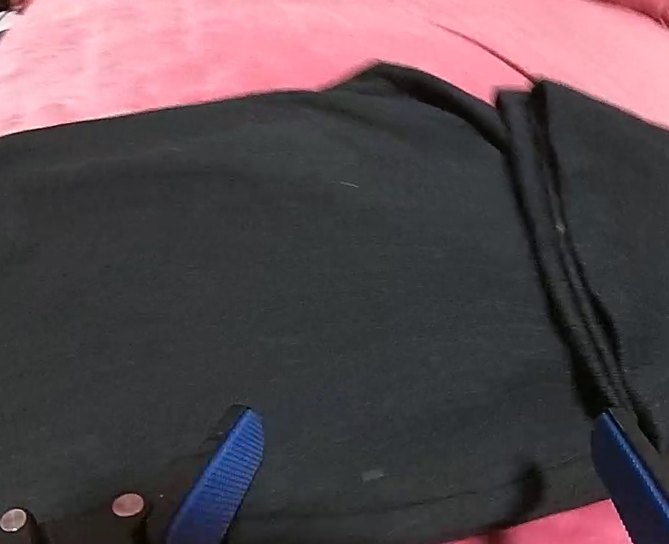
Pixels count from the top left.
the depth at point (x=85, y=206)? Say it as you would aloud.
nineteen centimetres
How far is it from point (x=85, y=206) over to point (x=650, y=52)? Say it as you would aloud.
ninety-two centimetres
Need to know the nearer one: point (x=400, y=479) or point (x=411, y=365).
point (x=400, y=479)
